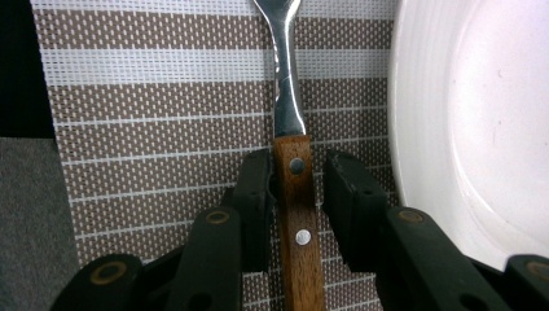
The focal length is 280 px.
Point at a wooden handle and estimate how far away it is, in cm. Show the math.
Pixel: (303, 277)
Endpoints: (280, 225), (315, 222)
Size in the image = √((315 − 280)² + (225 − 222)²) = 35 px
Actual size ≈ 1.1 cm
Distance from the camera = focal length × actual size / size in the image = 280 × 1.1 / 35 = 8.8 cm
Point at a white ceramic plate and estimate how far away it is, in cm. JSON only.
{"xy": [469, 73], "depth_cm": 11.8}
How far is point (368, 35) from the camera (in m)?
0.11
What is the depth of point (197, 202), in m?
0.10
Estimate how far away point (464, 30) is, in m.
0.11
